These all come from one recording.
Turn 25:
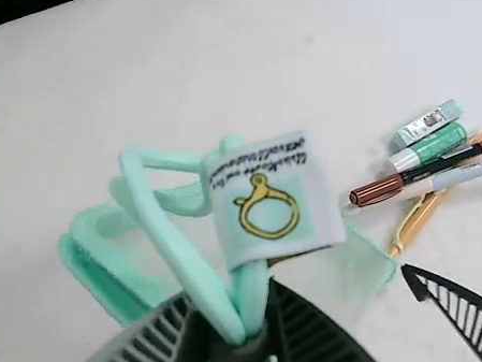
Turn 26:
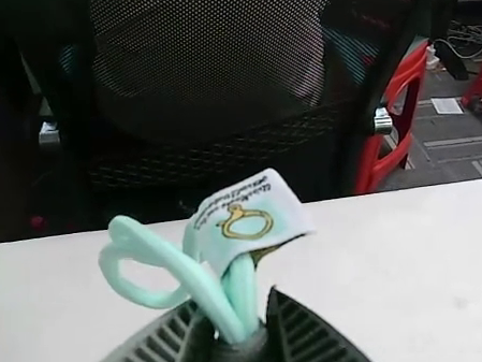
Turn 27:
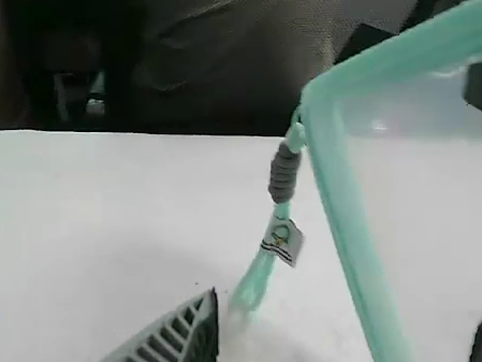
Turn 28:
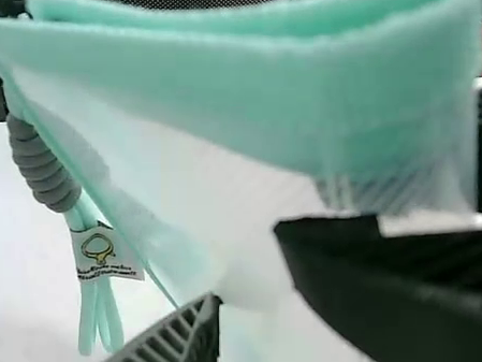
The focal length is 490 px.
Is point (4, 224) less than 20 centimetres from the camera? no
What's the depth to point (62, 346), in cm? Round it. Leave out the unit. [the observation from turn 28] 23
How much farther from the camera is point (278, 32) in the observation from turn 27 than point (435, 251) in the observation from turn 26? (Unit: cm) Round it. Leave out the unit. 21
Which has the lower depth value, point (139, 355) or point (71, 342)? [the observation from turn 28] point (139, 355)
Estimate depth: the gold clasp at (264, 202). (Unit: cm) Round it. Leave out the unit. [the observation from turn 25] 12
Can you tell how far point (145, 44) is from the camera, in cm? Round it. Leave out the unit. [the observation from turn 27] 62
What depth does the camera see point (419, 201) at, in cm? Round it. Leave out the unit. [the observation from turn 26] 44
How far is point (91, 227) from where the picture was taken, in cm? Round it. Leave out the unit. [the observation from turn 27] 33
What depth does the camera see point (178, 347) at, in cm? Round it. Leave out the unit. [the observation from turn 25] 10
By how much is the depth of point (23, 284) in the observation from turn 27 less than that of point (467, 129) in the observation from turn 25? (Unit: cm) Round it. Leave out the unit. 10
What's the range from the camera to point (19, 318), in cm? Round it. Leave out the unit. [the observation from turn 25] 32
